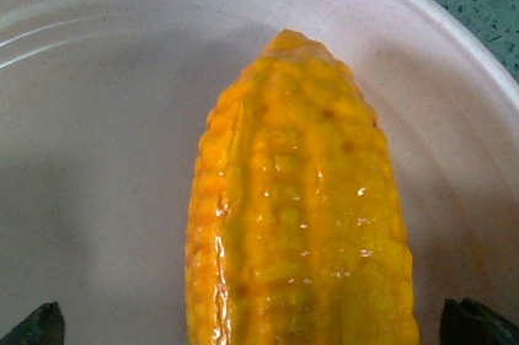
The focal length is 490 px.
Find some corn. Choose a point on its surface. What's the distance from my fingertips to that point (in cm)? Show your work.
Where the fingertips would meet: pixel (235, 313), depth ≈ 10.0 cm
Corn: pixel (301, 271), depth ≈ 8.0 cm
Forward = object depth - fingertip depth = 8.0 - 10.0 = -2.0 cm
Right of the fingertips ≈ 0.9 cm
Down from the fingertips ≈ -1.1 cm
Distance = √(forward² + right² + down²) = √((-2.0)² + 0.9² + (-1.1)²) = 2.5 cm
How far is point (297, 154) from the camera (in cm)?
8.6
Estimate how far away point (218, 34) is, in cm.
12.0
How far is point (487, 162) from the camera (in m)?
0.098
